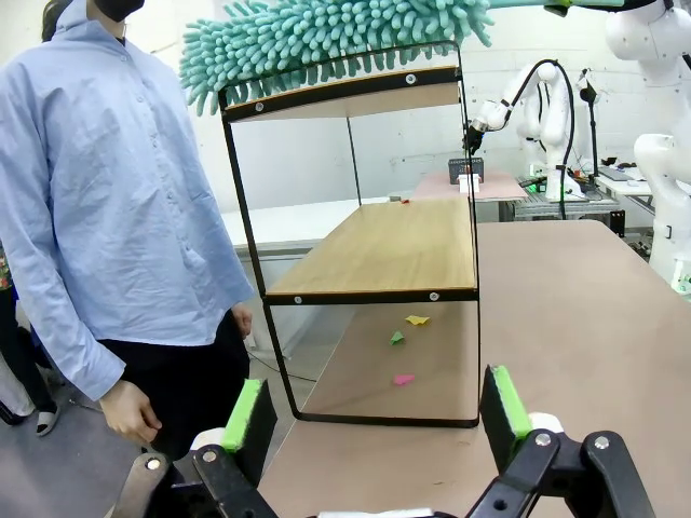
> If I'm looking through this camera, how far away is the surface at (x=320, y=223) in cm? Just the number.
135.6
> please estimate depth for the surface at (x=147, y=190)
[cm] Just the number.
54.6
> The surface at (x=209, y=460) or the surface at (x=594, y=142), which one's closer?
surface at (x=209, y=460)
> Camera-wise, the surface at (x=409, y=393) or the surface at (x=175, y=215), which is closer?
surface at (x=409, y=393)
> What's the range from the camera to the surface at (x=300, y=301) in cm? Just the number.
36.7
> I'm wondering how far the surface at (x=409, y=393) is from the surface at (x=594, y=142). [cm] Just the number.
236.4
